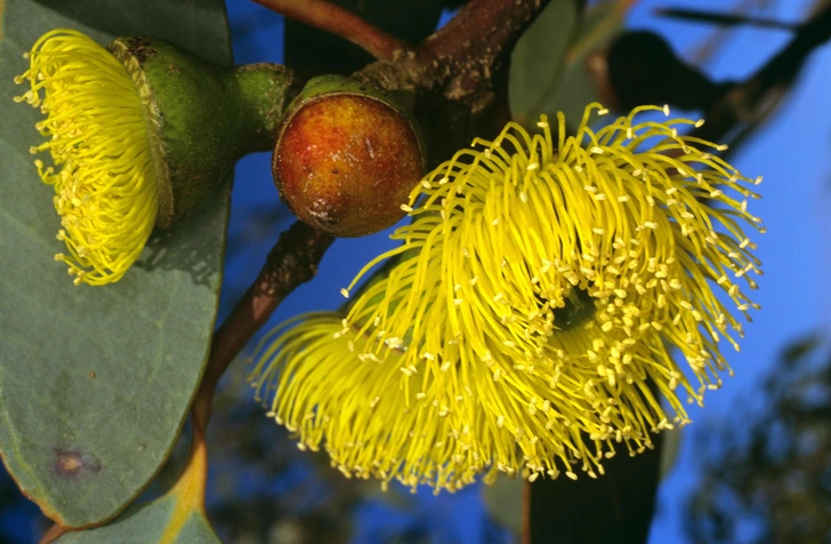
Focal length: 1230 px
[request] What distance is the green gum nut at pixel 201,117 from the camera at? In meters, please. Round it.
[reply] About 0.17 meters.
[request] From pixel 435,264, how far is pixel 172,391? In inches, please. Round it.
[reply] About 2 inches.
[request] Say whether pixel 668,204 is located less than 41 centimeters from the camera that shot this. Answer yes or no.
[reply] Yes.
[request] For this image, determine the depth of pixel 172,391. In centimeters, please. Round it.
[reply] About 19 centimeters.
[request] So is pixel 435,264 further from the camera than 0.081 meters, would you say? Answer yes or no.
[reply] Yes.
